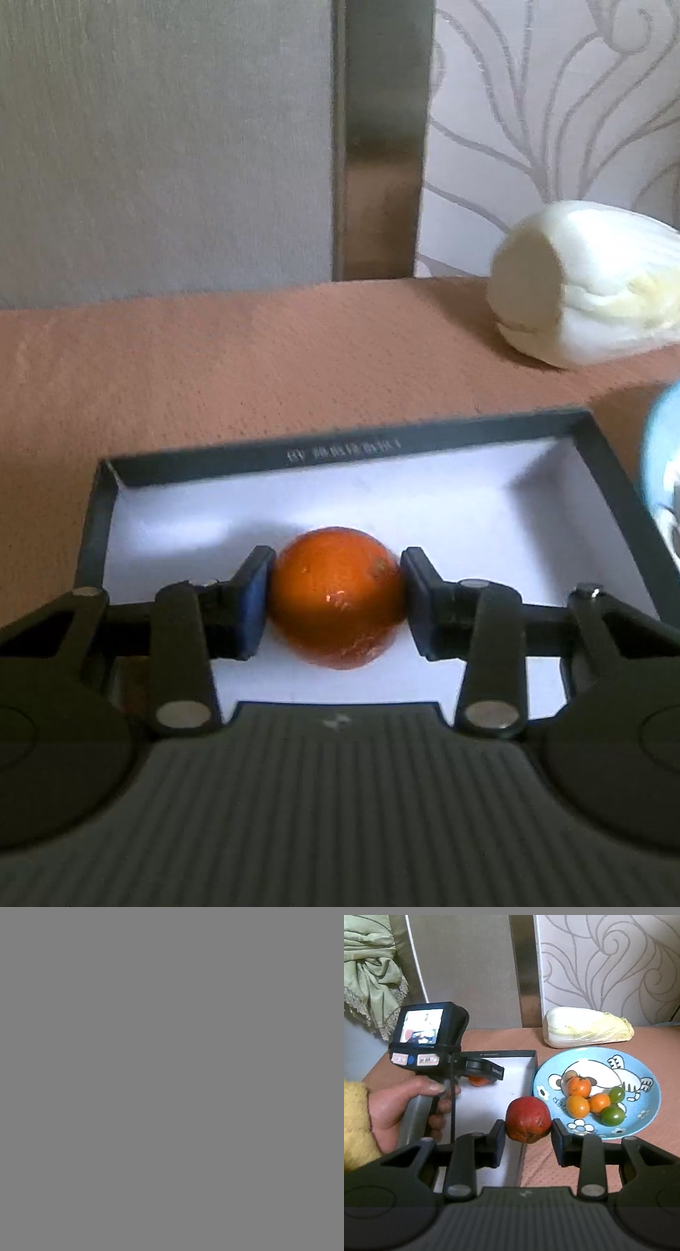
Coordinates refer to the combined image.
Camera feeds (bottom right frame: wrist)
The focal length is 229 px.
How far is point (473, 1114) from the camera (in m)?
0.360
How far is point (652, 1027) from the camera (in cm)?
53.2
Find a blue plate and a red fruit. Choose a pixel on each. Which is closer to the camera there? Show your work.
Blue plate: at (646, 1116), depth: about 29.5 cm
Red fruit: at (528, 1119), depth: about 13.1 cm
Compare the depths: 13.1 < 29.5
Closer to the camera: red fruit
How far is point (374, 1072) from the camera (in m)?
0.490
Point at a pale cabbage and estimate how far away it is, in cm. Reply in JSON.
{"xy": [587, 1027], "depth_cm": 44.0}
